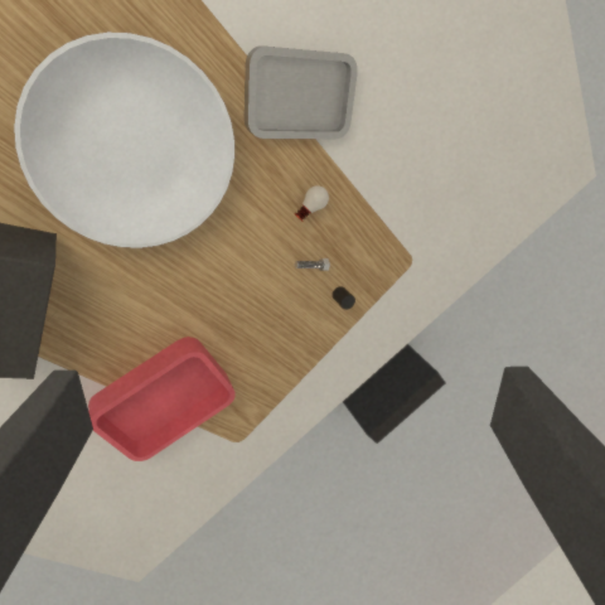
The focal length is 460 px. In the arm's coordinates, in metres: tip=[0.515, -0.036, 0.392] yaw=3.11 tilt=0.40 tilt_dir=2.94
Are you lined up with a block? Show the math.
Block: pixel (5, 301)
Where the gripper would land: (138, 146)
Gap right in the picture: about -0.108 m
Gap up in the picture: about -0.081 m
Picture right, in the arm's axes = (cos(yaw), sin(yaw)) = (cos(3.11), sin(3.11)) = (-1.000, 0.032)
Picture up, in the arm's axes = (-sin(yaw), cos(yaw)) = (-0.032, -1.000)
Move = gap right * picture right + gap up * picture up = -0.108 * (-1.000, 0.032) + (-0.081) * (-0.032, -1.000) = (0.111, 0.078) m
Goal = tip + move = (0.515, -0.036) + (0.111, 0.078) = (0.626, 0.042) m
Distance to move = sqrt(0.111^2 + 0.078^2) = 0.136 m
Lined up (within 0.02 m)? 0.136 >= 0.02, so no
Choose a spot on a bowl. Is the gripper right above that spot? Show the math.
Bowl: pixel (124, 140)
Where the gripper would land: (138, 146)
Gap right in the picture: about -0.010 m
Gap up in the picture: about 0.006 m
Picture right, in the arm's axes = (cos(yaw), sin(yaw)) = (cos(3.11), sin(3.11)) = (-1.000, 0.032)
Picture up, in the arm's axes = (-sin(yaw), cos(yaw)) = (-0.032, -1.000)
Move = gap right * picture right + gap up * picture up = -0.010 * (-1.000, 0.032) + 0.006 * (-0.032, -1.000) = (0.010, -0.006) m
Goal = tip + move = (0.515, -0.036) + (0.010, -0.006) = (0.525, -0.042) m
Distance to move = sqrt(0.010^2 + (-0.006)^2) = 0.012 m
Lined up (within 0.02 m)? 0.012 < 0.02, so yes
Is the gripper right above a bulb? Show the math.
Bulb: pixel (313, 202)
Where the gripper would land: (138, 146)
Gap right in the picture: about 0.143 m
Gap up in the picture: about -0.059 m
Picture right, in the arm's axes = (cos(yaw), sin(yaw)) = (cos(3.11), sin(3.11)) = (-1.000, 0.032)
Picture up, in the arm's axes = (-sin(yaw), cos(yaw)) = (-0.032, -1.000)
Move = gap right * picture right + gap up * picture up = 0.143 * (-1.000, 0.032) + (-0.059) * (-0.032, -1.000) = (-0.141, 0.064) m
Goal = tip + move = (0.515, -0.036) + (-0.141, 0.064) = (0.374, 0.028) m
Distance to move = sqrt((-0.141)^2 + 0.064^2) = 0.155 m
Lined up (within 0.02 m)? 0.155 >= 0.02, so no
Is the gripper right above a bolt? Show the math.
Bolt: pixel (319, 265)
Where the gripper would land: (138, 146)
Gap right in the picture: about 0.156 m
Gap up in the picture: about -0.131 m
Picture right, in the arm's axes = (cos(yaw), sin(yaw)) = (cos(3.11), sin(3.11)) = (-1.000, 0.032)
Picture up, in the arm's axes = (-sin(yaw), cos(yaw)) = (-0.032, -1.000)
Move = gap right * picture right + gap up * picture up = 0.156 * (-1.000, 0.032) + (-0.131) * (-0.032, -1.000) = (-0.152, 0.136) m
Goal = tip + move = (0.515, -0.036) + (-0.152, 0.136) = (0.363, 0.100) m
Distance to move = sqrt((-0.152)^2 + 0.136^2) = 0.204 m
Lined up (within 0.02 m)? 0.204 >= 0.02, so no
